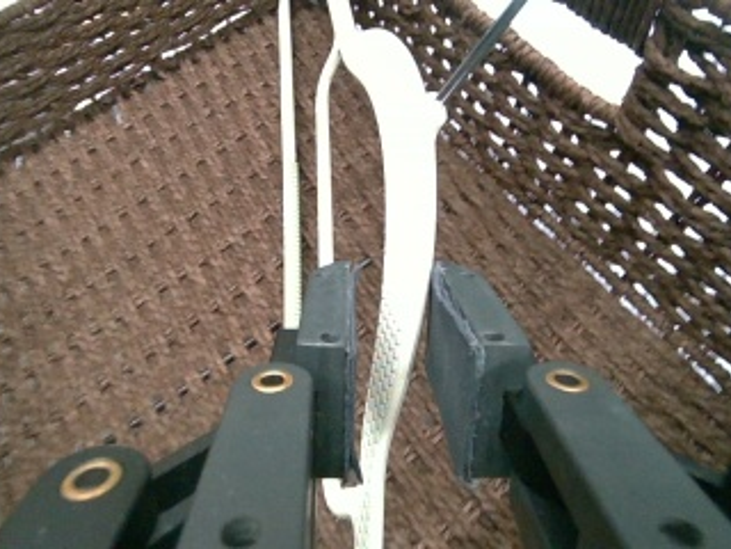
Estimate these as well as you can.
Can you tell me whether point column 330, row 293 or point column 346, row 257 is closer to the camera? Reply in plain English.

Point column 330, row 293 is nearer.

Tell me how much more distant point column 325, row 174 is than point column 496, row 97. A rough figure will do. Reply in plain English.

Roughly 39 millimeters farther from the camera.

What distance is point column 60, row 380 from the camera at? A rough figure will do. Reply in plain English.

Its depth is about 216 millimeters.

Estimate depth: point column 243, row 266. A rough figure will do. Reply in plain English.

Its depth is about 232 millimeters.

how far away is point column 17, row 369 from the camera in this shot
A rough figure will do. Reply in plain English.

I'd estimate 220 millimeters.

